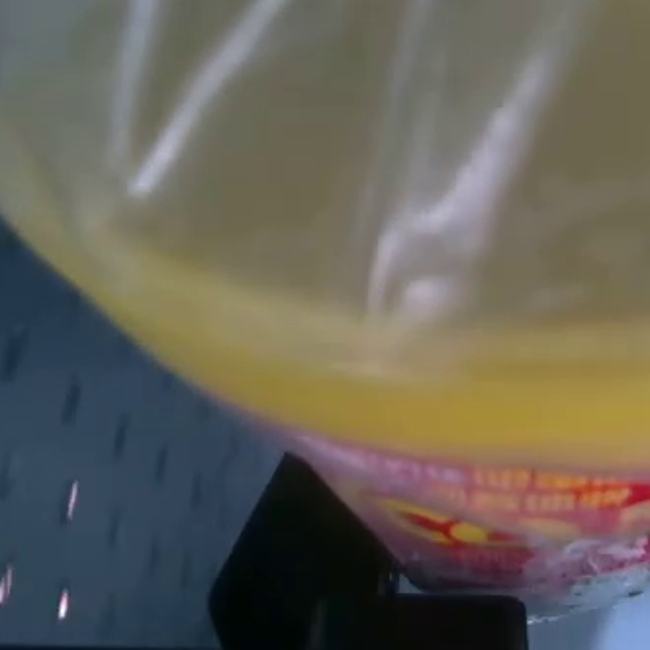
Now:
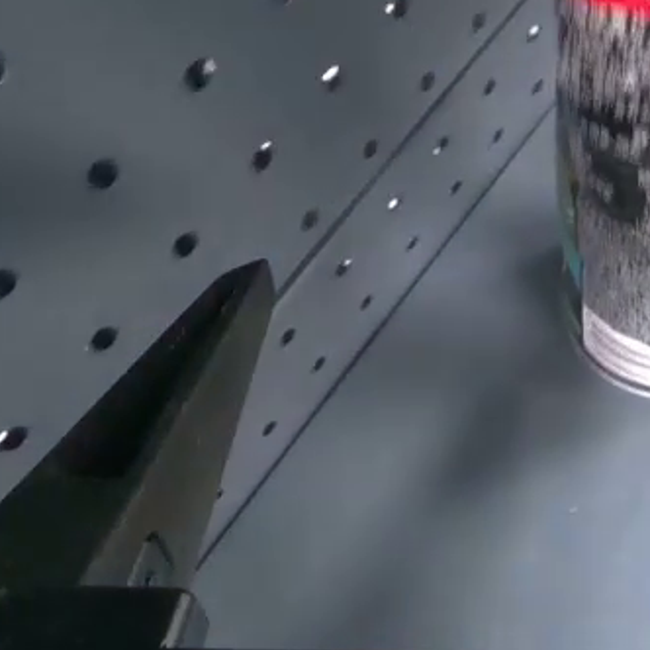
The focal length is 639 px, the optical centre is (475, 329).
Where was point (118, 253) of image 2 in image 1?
[124, 482]
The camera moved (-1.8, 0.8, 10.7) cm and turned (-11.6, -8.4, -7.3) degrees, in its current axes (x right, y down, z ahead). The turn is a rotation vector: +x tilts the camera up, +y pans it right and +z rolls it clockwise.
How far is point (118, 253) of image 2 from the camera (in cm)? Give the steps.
In image 1: (124, 482)
Lens distortion: small
With the camera's turn undone = (124, 482) rotated by (11.6, 8.4, 7.3) degrees = (236, 308)
Shift in x = 236 - 118 = 118 px
Pixels from centre = 236 - 475 = -239 px
Depth = (focal length * move right - pixels from centre * move ahead) / shift = (639 * (-1.8) - (-239) * 10.7) / 118 = (-1150.2 - (-2557.3)) / 118 = 1407.1 / 118 = 11.9 cm
